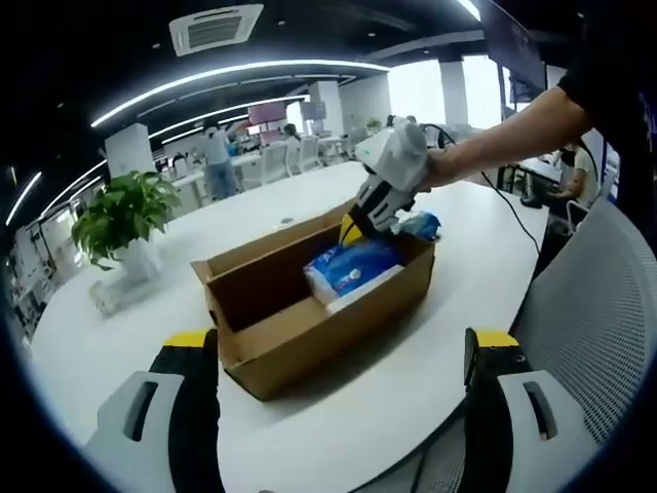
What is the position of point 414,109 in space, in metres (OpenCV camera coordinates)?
(1.968, -3.339, 4.644)

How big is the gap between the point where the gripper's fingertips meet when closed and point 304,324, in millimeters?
193

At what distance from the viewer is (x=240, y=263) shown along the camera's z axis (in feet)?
1.379

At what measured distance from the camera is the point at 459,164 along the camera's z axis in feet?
0.775

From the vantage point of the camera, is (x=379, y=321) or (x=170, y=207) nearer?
(x=379, y=321)

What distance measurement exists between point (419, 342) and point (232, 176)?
2.943 meters

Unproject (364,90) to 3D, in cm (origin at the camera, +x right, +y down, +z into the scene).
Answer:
(82.9, -453.4, 551.7)

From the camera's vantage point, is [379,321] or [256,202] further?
[256,202]

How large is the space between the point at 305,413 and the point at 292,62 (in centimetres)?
543.2

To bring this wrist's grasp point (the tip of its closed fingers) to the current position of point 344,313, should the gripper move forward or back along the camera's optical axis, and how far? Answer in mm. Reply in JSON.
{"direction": "forward", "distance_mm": 84}

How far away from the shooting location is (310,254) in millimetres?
345

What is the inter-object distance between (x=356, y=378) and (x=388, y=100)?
6502 millimetres

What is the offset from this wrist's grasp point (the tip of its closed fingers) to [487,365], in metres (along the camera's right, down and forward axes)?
(0.064, 0.002, -0.061)

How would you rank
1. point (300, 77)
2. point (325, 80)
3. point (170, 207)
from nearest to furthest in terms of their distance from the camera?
point (170, 207) < point (300, 77) < point (325, 80)

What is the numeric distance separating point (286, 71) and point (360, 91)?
247.3 centimetres

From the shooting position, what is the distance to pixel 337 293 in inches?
11.21

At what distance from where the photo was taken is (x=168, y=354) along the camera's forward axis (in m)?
0.063

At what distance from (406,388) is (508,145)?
1.035 feet

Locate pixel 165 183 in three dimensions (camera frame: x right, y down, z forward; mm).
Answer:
(-522, -169, 490)

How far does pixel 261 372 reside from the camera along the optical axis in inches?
6.75

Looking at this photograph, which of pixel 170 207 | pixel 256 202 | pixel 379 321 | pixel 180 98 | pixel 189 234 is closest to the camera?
pixel 379 321

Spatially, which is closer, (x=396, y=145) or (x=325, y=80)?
(x=396, y=145)

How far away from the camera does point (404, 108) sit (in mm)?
4831

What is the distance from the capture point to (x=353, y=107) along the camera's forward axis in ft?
19.997

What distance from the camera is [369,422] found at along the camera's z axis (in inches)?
6.43

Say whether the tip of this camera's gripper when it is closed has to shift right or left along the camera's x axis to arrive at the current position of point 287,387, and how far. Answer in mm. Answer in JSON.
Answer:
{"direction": "left", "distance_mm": 56}

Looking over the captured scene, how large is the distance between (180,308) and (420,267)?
446 millimetres
